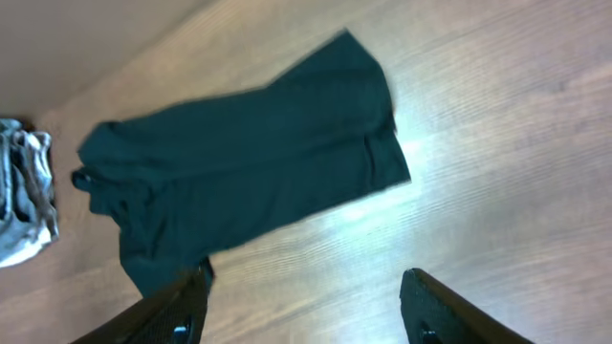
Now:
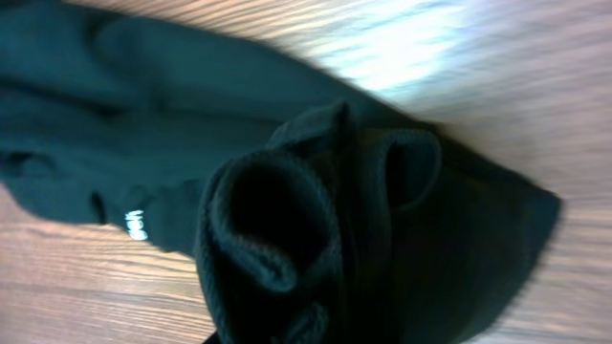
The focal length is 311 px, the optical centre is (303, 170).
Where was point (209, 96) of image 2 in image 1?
[258, 142]
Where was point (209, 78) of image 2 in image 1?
[257, 135]
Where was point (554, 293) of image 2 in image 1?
[410, 182]
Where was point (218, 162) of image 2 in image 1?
[265, 167]
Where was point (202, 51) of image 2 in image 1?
[253, 125]
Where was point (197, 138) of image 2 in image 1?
[255, 159]
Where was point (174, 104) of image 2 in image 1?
[242, 149]
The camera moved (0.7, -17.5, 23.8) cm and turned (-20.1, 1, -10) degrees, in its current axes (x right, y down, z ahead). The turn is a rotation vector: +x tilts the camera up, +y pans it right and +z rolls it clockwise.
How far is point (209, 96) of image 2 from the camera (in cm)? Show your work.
Same point in image 1: (258, 142)
Lens distortion: small
With the camera's turn undone = (258, 142) rotated by (20.1, -1, 10) degrees = (264, 15)
Shift in y = 15 - 96 = -81 px
Pixels from centre = 15 - 170 = -155 px
Depth = (focal length * move down - pixels from centre * move ahead) / shift = (311 * (-17.5) - (-155) * 23.8) / (-81) = (-5442.5 - (-3689)) / (-81) = -1753.5 / (-81) = 21.6 cm
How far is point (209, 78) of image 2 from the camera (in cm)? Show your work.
Same point in image 1: (257, 135)
Lens distortion: small
With the camera's turn undone = (257, 135) rotated by (20.1, -1, 10) degrees = (264, 6)
Shift in y = 6 - 78 = -72 px
Pixels from centre = 6 - 170 = -164 px
Depth = (focal length * move down - pixels from centre * move ahead) / shift = (311 * (-17.5) - (-164) * 23.8) / (-72) = (-5442.5 - (-3903.2)) / (-72) = -1539.3 / (-72) = 21.4 cm
